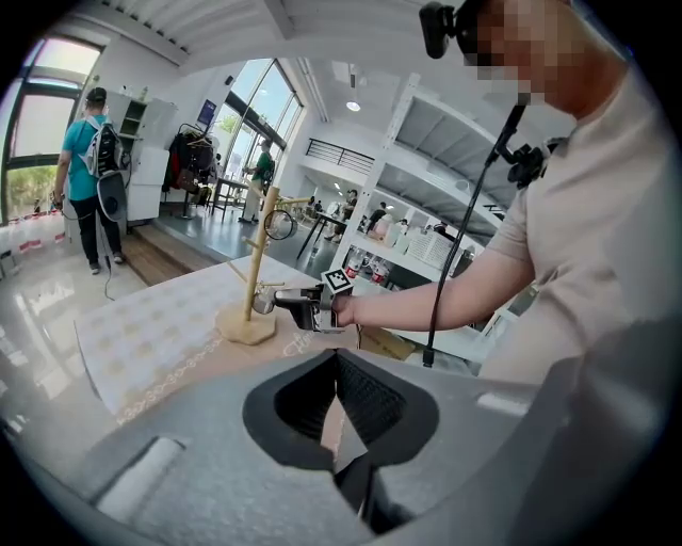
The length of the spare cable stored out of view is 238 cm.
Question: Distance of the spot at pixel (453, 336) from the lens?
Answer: 1044 millimetres

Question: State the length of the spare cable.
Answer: 238 cm

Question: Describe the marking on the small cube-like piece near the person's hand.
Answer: A black-and-white square marker pattern

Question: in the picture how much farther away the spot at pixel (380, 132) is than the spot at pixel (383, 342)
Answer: 3863 millimetres

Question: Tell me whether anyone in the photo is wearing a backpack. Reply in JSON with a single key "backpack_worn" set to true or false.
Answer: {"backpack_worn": true}

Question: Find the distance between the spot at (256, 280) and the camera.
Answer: 346 millimetres

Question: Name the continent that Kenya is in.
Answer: Africa

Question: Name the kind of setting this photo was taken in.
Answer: A bright indoor room with large windows

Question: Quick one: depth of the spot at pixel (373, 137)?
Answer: 5073 millimetres

